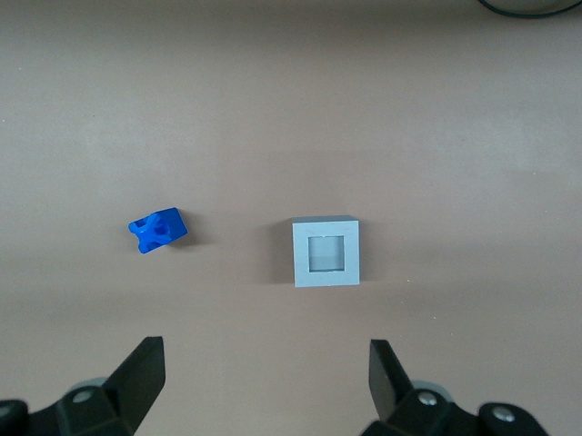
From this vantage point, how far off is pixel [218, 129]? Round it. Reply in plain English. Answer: Estimated at 21in.
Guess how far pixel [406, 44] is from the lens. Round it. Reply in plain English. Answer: 21in or so.
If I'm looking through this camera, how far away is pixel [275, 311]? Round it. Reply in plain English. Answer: Maybe 23in.
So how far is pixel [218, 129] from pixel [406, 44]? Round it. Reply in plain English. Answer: That's roughly 12in.
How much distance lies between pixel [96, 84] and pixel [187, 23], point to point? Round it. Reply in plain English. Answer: About 7in apart.
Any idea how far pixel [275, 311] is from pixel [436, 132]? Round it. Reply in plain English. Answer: Estimated: 15in.
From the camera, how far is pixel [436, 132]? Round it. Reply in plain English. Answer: Pixel [436, 132] sits about 21in away.
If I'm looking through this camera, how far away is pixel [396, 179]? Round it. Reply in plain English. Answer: It's about 22in away.
